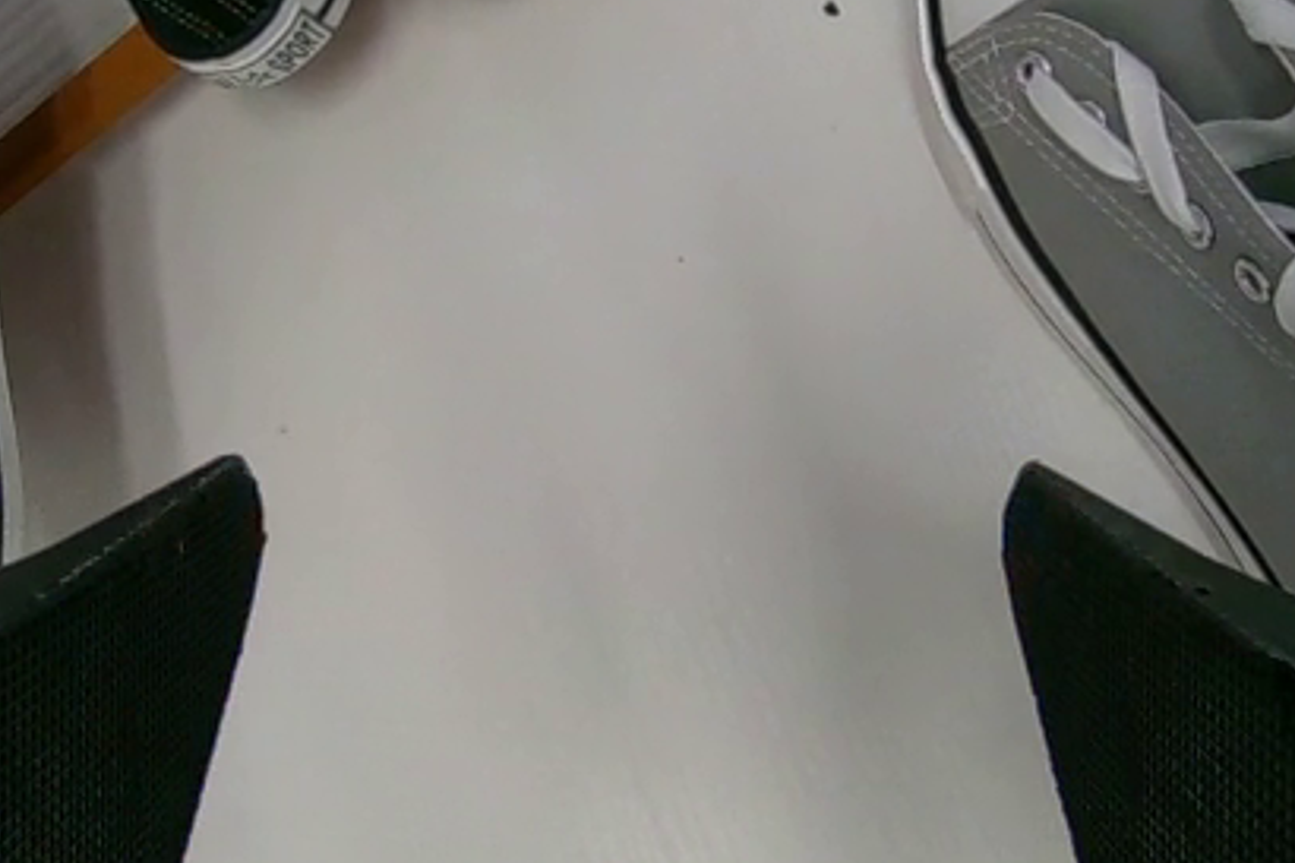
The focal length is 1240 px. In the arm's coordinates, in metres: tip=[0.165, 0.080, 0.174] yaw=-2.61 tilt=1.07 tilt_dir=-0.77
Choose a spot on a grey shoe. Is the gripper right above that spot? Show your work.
Grey shoe: at (1186, 140)
Going straight down, the gripper lands at: (945, 512)
Offset right in the image ≈ 0.060 m
Offset up in the image ≈ 0.069 m
Image right, in the arm's axes = (cos(yaw), sin(yaw)) = (cos(-2.61), sin(-2.61)) = (-0.862, -0.507)
Image up, in the arm's axes = (-sin(yaw), cos(yaw)) = (0.507, -0.862)
Move = offset right × image right + offset up × image up = 0.060 × (-0.862, -0.507) + 0.069 × (0.507, -0.862) = (-0.017, -0.090) m
New position = tip + move = (0.165, 0.080) + (-0.017, -0.090) = (0.148, -0.010) m
Length of the move = √((-0.017)² + (-0.090)²) = 0.092 m
Lined up (within 0.02 m)? 0.092 ≥ 0.02, so no
